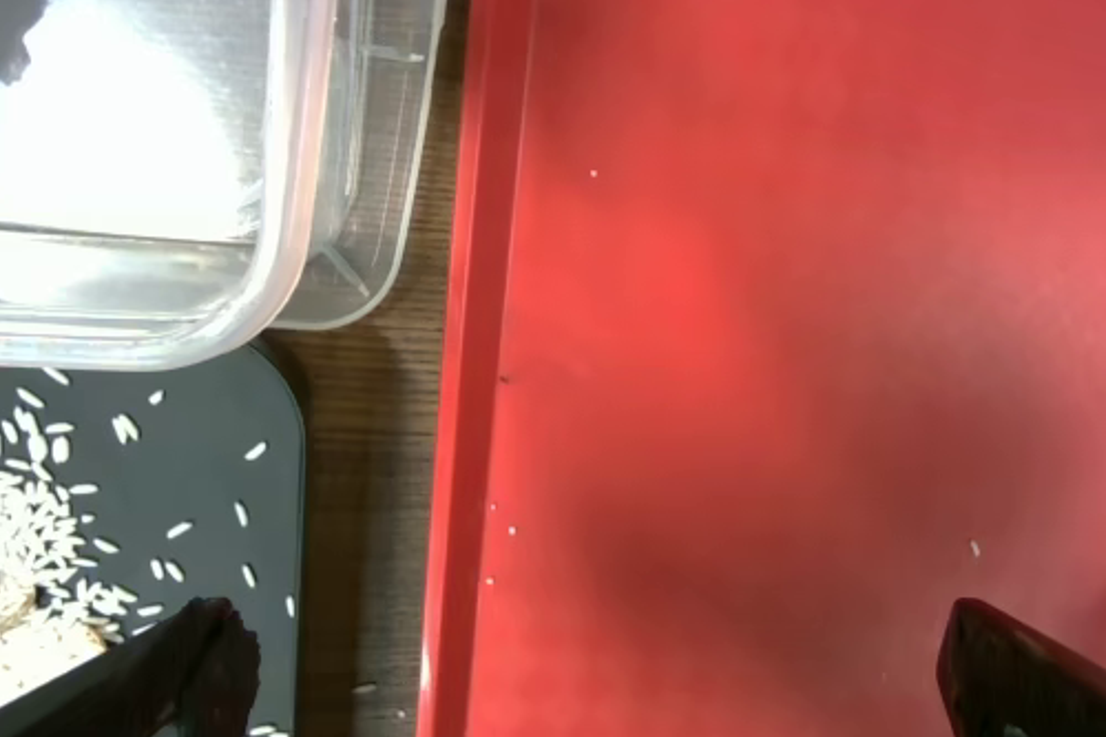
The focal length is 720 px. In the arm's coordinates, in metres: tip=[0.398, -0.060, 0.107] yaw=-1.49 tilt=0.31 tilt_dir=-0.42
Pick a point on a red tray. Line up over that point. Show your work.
Red tray: at (815, 337)
Spot straight below the gripper: (535, 428)
Error right in the picture ≈ 0.084 m
Error up in the picture ≈ 0.025 m
Picture right, in the arm's axes = (cos(yaw), sin(yaw)) = (cos(-1.49), sin(-1.49)) = (0.081, -0.997)
Picture up, in the arm's axes = (-sin(yaw), cos(yaw)) = (0.997, 0.081)
Move = error right * picture right + error up * picture up = 0.084 * (0.081, -0.997) + 0.025 * (0.997, 0.081) = (0.032, -0.082) m
Target = tip + move = (0.398, -0.060) + (0.032, -0.082) = (0.430, -0.142) m
Length of the move = sqrt(0.032^2 + (-0.082)^2) = 0.088 m
Lined up before moving (within 0.02 m)? 0.088 >= 0.02, so no
